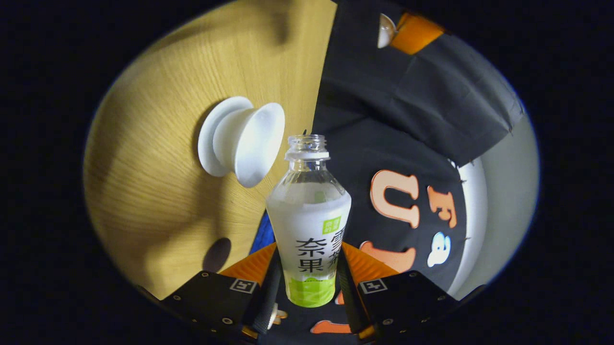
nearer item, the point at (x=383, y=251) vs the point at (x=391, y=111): The point at (x=383, y=251)
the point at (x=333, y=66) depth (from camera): 59 centimetres
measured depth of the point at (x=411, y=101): 59 centimetres
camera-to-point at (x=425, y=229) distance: 53 centimetres
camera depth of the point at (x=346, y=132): 72 centimetres
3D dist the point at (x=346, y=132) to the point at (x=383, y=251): 63 centimetres
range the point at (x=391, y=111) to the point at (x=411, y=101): 15 centimetres
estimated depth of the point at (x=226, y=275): 7 centimetres
